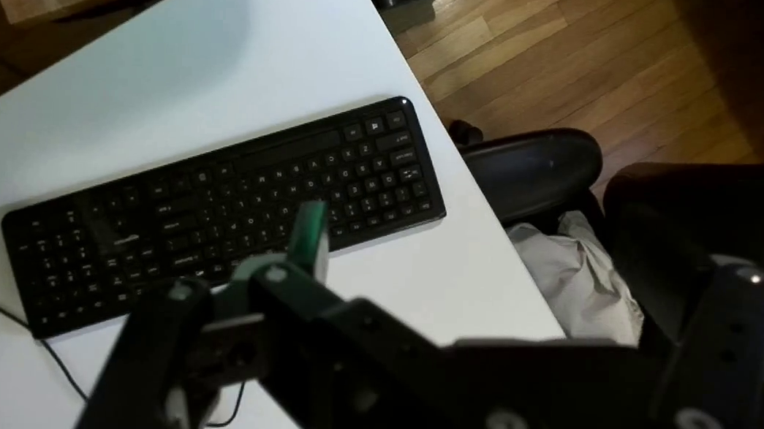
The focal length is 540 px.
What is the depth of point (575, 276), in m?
0.78
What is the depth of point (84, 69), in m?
0.57
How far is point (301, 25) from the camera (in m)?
0.57
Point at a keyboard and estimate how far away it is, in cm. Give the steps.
Position in the image: (218, 218)
Edges: (13, 279), (429, 152)
Size in pixels = √((429 - 13)² + (279 - 152)²) = 435 px
Actual size ≈ 45.3 cm
Distance from the camera = focal length · actual size / size in pixels = 540 · 45.3 / 435 = 56.2 cm
